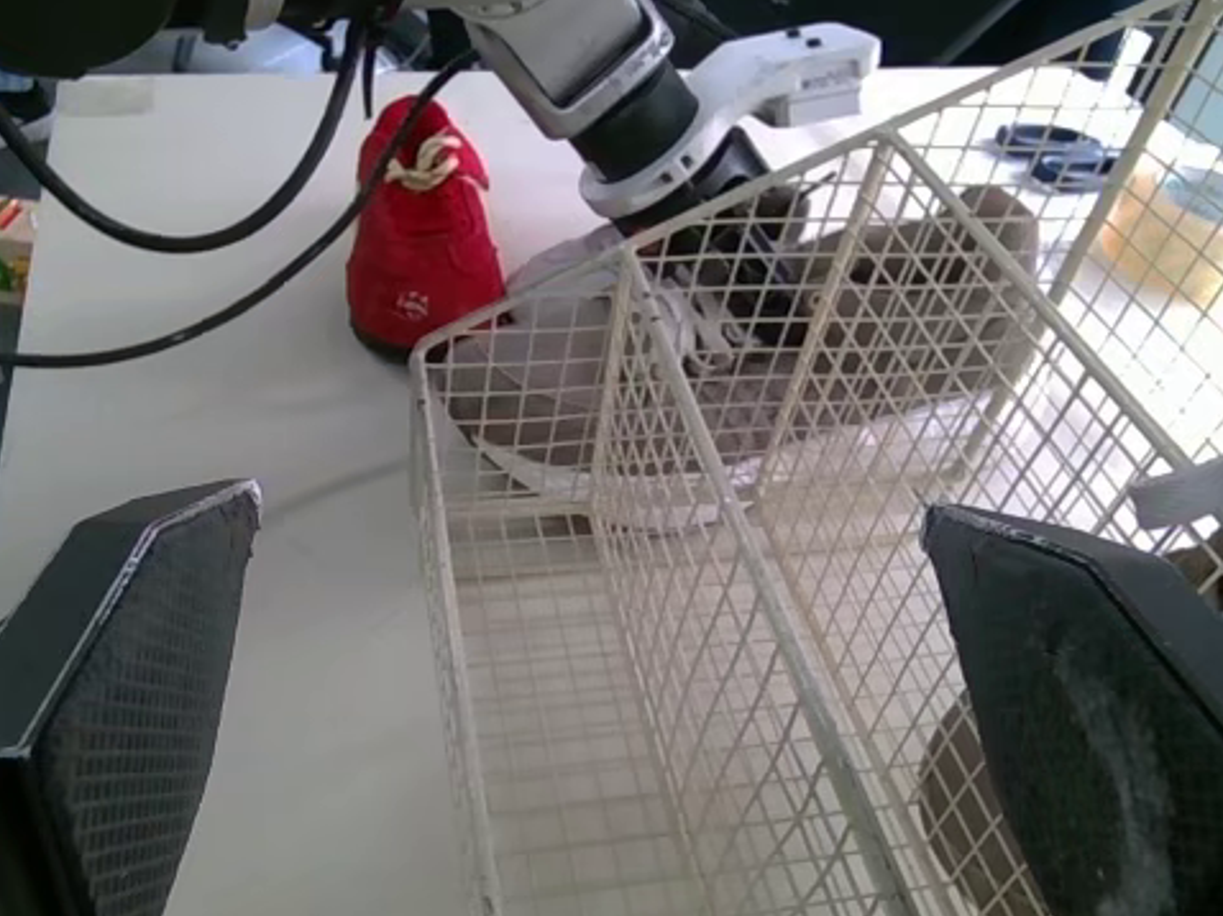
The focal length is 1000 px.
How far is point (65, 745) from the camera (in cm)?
6.1
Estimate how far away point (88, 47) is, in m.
0.263
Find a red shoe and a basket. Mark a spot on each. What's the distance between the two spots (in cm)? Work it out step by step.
Red shoe: at (423, 267), depth ≈ 44.4 cm
Basket: at (607, 615), depth ≈ 37.4 cm
Difference across the image ≈ 16.4 cm
Depth difference = 44.4 - 37.4 = 7.0 cm
Distance = √(difference across the image² + depth difference²) = √(16.4² + 7.0²) = 17.8 cm
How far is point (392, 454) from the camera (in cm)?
42.2
